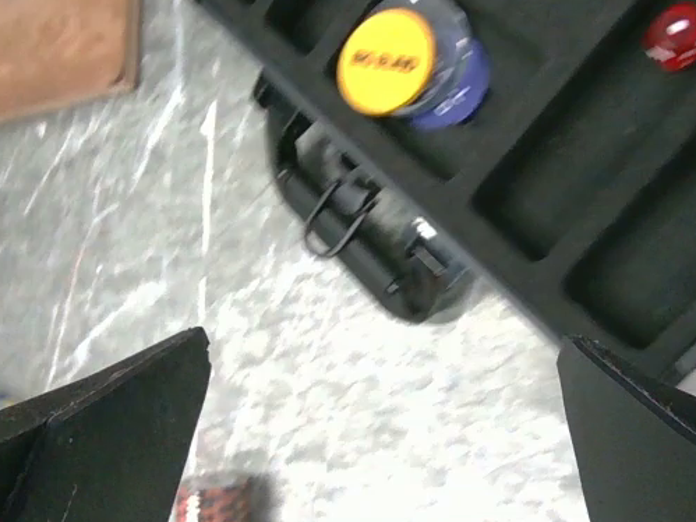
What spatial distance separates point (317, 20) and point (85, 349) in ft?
0.94

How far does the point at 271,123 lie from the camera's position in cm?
33.3

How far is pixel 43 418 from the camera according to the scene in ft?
0.31

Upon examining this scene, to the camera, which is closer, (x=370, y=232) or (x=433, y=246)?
(x=433, y=246)

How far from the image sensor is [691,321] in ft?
0.68

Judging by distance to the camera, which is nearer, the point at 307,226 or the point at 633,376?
the point at 633,376

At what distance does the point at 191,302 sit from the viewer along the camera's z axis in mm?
403

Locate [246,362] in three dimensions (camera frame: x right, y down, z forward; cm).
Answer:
(-6.1, 6.2, 37.5)

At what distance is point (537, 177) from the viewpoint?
0.26 m

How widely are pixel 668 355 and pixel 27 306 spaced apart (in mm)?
461

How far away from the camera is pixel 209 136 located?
407 millimetres

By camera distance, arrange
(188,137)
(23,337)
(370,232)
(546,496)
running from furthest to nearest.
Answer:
1. (23,337)
2. (188,137)
3. (370,232)
4. (546,496)

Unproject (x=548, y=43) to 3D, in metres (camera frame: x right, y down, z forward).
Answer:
(0.082, -0.088, 0.240)

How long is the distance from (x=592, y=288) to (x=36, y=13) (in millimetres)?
475

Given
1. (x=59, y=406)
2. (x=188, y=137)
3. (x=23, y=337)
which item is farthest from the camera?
(x=23, y=337)

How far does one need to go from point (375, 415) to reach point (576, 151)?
0.17m

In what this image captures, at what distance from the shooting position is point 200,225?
0.41 meters

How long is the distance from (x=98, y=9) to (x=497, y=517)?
43.5 cm

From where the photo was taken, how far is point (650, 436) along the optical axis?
0.09 metres

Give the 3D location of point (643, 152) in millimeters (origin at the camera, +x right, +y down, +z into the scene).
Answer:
(111, -41, 218)

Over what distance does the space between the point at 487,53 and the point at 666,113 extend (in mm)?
81

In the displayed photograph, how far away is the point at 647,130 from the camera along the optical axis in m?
0.24

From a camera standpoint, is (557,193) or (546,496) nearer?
(557,193)
